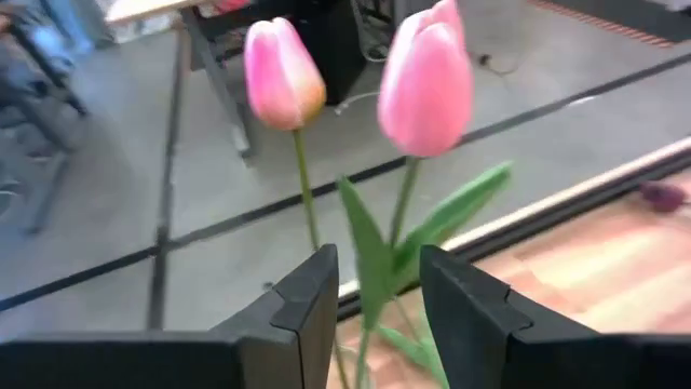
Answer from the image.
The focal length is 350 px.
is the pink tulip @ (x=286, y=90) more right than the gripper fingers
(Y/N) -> N
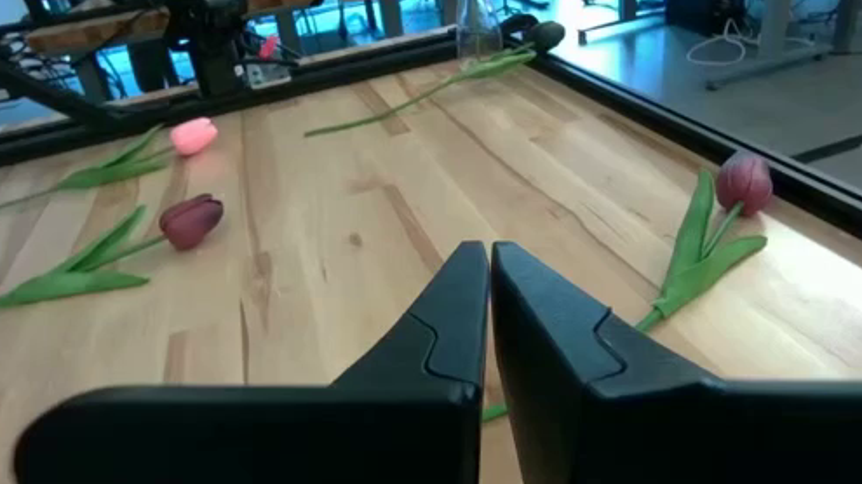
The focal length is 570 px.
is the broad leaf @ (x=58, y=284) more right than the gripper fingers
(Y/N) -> N
